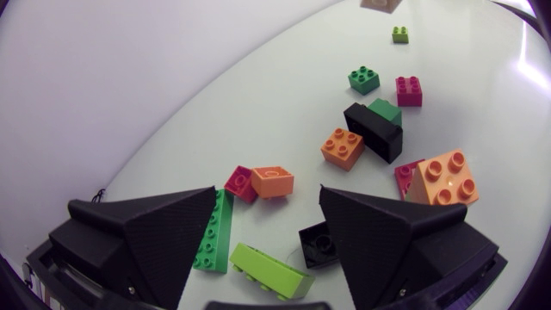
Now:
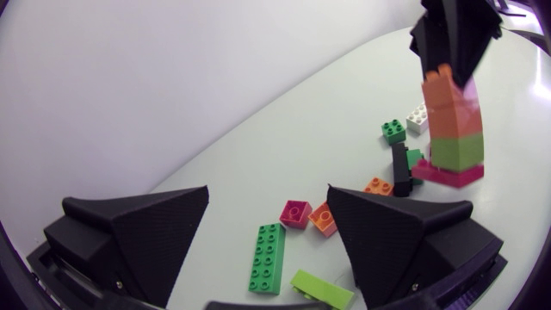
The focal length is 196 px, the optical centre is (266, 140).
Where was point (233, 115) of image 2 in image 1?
[195, 82]
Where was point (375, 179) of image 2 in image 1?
[339, 130]
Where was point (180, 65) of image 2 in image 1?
[138, 36]
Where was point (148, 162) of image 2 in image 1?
[114, 140]
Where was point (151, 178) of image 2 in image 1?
[118, 157]
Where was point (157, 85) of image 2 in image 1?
[117, 59]
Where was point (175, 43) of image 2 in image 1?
[133, 15]
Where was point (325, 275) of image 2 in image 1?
[277, 252]
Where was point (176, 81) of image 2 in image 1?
[135, 52]
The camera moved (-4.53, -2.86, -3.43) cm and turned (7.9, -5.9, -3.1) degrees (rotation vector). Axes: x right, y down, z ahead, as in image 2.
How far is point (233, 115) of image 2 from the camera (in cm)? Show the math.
Match in image 1: (195, 82)
Lens distortion: too large to triangulate
Depth by eye ≈ 64.3 cm
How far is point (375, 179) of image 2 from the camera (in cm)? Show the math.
Match in image 1: (339, 130)
Lens distortion: too large to triangulate
Depth by eye ≈ 20.8 cm
